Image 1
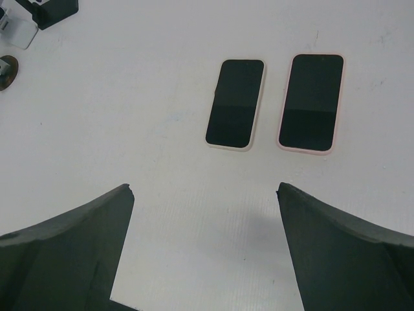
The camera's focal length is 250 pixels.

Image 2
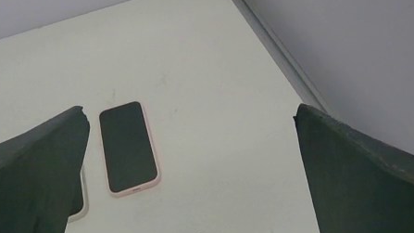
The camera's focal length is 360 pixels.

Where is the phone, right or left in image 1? right
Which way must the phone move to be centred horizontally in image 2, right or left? right
